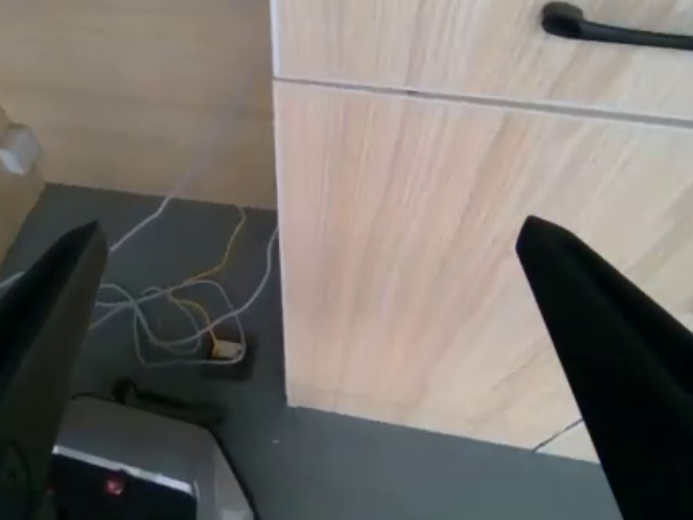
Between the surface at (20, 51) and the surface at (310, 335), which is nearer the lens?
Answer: The surface at (310, 335)
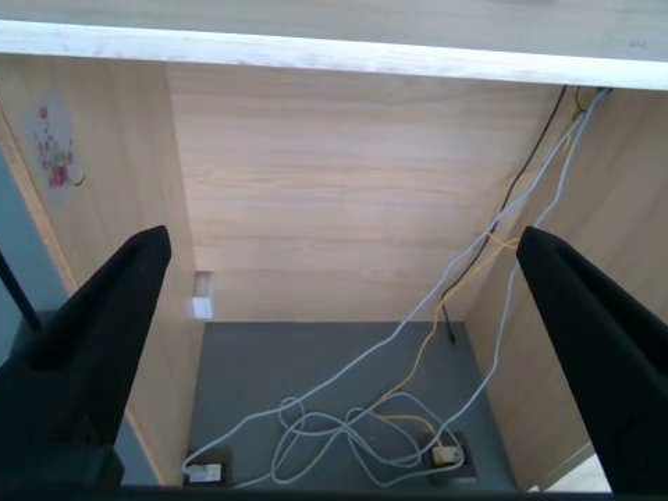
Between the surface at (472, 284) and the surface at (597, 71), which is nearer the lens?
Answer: The surface at (597, 71)
